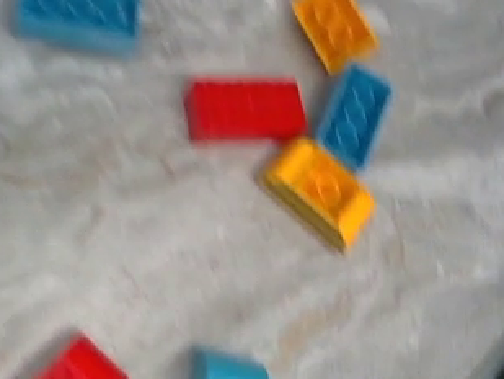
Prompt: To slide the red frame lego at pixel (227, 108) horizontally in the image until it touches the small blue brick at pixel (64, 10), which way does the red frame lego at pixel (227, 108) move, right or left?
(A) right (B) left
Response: B

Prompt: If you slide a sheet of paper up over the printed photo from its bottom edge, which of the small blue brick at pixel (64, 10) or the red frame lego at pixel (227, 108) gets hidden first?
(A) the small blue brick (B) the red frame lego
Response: B

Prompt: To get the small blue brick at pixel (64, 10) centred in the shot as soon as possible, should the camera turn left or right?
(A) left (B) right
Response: A

